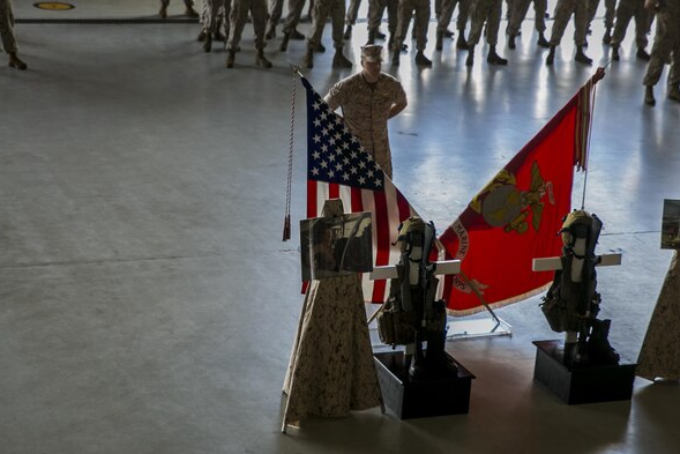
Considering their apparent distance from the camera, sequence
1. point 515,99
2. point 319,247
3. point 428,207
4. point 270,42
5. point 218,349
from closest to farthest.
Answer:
point 319,247, point 218,349, point 428,207, point 515,99, point 270,42

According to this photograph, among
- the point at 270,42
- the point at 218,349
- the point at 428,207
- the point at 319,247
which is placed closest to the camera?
the point at 319,247

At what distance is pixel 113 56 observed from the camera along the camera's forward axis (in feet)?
58.4

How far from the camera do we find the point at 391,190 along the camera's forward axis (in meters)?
8.31

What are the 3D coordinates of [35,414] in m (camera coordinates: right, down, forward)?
(-1.87, 1.15, 7.21)

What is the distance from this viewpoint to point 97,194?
11.5 metres

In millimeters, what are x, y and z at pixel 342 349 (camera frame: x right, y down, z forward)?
(15, 762, 7252)

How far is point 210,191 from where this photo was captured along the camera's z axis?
11.8 metres

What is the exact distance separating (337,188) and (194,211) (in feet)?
11.2

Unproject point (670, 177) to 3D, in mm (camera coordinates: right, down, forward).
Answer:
(3721, -559, 12966)

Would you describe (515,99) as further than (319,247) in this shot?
Yes

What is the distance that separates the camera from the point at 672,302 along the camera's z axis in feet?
25.9

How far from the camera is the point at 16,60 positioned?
16.5 m

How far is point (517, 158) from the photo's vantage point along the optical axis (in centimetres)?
859

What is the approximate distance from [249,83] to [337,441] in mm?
9982

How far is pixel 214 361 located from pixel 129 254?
220cm

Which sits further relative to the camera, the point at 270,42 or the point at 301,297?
the point at 270,42

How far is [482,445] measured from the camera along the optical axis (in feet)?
23.3

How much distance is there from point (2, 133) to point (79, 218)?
3.12m

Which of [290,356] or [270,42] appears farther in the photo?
[270,42]

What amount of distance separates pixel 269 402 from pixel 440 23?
12.8 m

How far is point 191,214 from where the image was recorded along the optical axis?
1111 cm

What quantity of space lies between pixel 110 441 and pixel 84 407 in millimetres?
497
